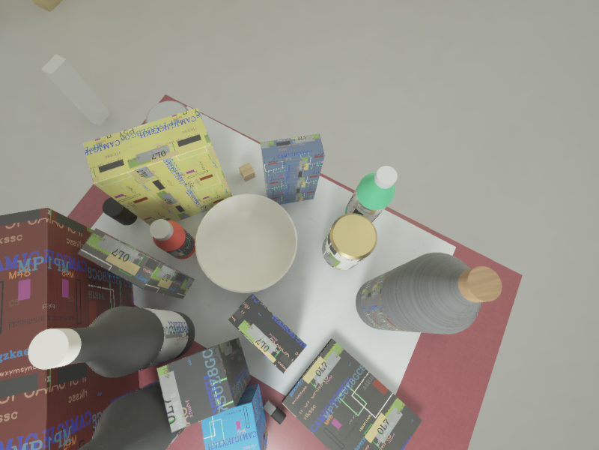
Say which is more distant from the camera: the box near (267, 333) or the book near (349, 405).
the book

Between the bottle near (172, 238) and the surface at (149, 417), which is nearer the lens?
the surface at (149, 417)

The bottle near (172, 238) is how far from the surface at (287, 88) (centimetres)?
about 151 cm

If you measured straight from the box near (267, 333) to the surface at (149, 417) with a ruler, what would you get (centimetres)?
about 14 cm

